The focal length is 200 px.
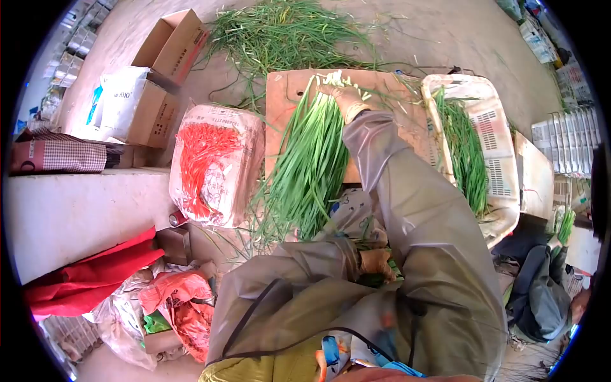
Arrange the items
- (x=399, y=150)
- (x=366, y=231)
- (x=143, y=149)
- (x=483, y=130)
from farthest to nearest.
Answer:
(x=143, y=149) > (x=483, y=130) > (x=366, y=231) > (x=399, y=150)

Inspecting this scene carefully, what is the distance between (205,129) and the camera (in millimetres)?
637

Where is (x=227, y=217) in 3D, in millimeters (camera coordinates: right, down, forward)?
(-320, 96, 724)

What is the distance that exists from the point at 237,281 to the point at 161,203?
2.194ft

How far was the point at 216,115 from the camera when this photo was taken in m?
0.681

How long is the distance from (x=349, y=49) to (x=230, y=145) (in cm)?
77.9

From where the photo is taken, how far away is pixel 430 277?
0.632ft

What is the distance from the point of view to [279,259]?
0.379m

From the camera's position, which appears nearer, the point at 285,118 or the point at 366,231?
the point at 366,231

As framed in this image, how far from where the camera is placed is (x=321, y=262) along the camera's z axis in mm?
359

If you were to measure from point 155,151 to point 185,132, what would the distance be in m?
0.442

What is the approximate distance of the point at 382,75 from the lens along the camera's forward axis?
52.0 cm

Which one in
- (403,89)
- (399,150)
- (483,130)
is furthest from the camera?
(483,130)

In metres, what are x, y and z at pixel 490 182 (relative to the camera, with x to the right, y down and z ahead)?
(0.913, -0.055, 0.653)

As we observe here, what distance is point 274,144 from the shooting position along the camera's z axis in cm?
55.3

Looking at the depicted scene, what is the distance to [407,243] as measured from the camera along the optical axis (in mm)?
244

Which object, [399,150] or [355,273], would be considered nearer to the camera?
[399,150]

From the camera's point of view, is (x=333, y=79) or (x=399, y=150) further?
(x=333, y=79)

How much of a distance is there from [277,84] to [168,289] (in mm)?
945

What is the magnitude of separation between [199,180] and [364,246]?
62.8 centimetres

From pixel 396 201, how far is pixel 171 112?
3.815 ft

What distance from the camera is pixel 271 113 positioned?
21.60 inches

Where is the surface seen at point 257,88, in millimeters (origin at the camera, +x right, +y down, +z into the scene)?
(-250, -522, 844)
